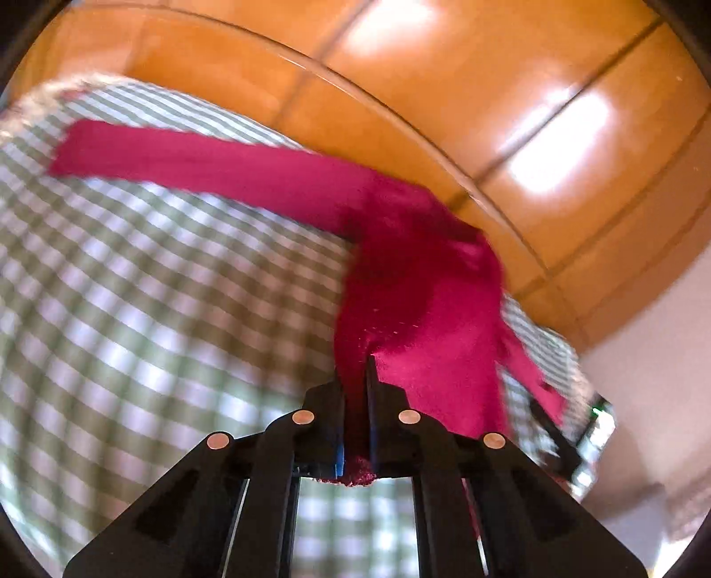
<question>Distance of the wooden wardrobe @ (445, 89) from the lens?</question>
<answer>36.2 cm</answer>
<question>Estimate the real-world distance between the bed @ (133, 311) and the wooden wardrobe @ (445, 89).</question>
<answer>53.7 cm</answer>
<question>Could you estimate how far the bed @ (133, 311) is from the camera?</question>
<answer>13.6 cm</answer>
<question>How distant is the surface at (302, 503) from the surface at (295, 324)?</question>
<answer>13.9 cm</answer>
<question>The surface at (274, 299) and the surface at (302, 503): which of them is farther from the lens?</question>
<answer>the surface at (274, 299)</answer>
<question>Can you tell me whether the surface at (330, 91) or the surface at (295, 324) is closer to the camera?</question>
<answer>the surface at (295, 324)</answer>
